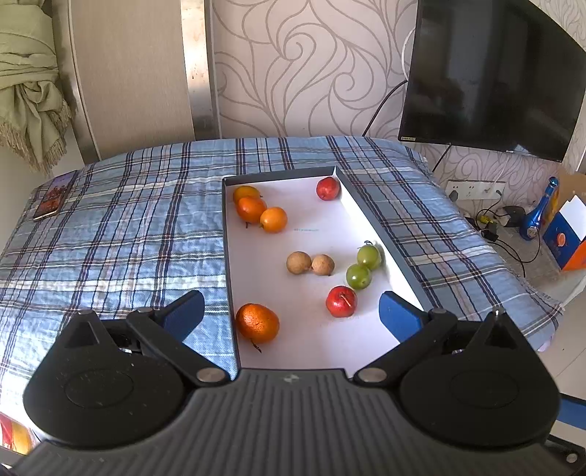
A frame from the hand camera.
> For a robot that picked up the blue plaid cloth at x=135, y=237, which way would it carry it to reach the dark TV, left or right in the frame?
right
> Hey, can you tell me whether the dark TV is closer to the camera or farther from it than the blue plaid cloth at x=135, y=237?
farther
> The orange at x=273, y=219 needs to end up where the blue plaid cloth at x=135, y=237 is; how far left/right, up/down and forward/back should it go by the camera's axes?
7.9 inches left / 0.9 inches down / 0.5 inches forward
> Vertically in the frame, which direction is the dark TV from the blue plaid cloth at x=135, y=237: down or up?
up
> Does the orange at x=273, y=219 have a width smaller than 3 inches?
yep
